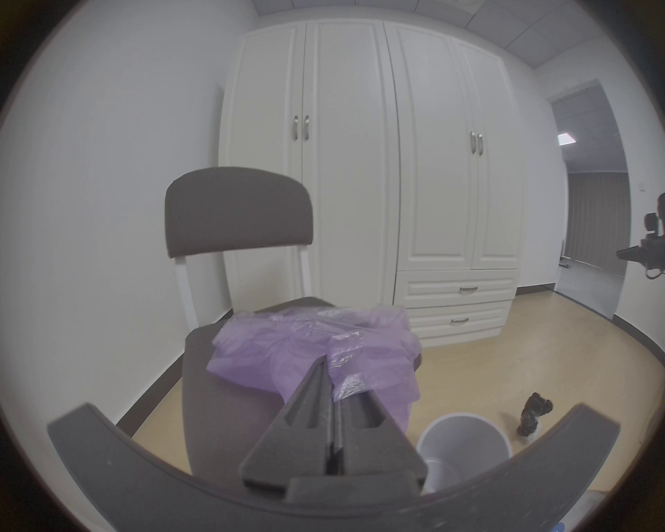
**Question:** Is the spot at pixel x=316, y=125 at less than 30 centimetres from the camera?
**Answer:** nope

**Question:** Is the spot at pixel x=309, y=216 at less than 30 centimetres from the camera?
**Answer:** nope

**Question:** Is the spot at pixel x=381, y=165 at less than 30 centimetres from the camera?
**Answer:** nope

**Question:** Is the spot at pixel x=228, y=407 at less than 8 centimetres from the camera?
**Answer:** nope

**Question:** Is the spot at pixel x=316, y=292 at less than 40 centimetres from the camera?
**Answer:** nope

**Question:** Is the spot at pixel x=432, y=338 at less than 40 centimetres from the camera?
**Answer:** nope

